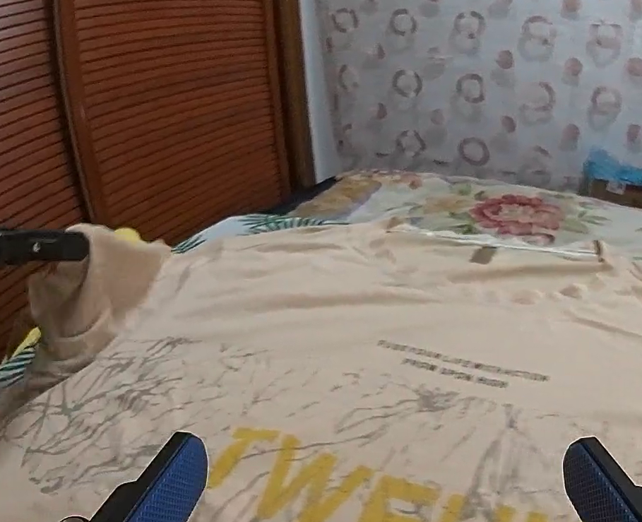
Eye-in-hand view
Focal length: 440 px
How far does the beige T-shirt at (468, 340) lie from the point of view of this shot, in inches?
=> 10.2in
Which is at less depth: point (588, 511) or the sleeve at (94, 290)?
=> point (588, 511)
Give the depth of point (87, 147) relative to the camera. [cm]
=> 81.0cm
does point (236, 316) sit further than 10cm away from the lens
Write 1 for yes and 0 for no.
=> 1
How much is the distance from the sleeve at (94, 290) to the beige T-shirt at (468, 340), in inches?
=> 10.4in
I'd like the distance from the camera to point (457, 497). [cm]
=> 16.2cm
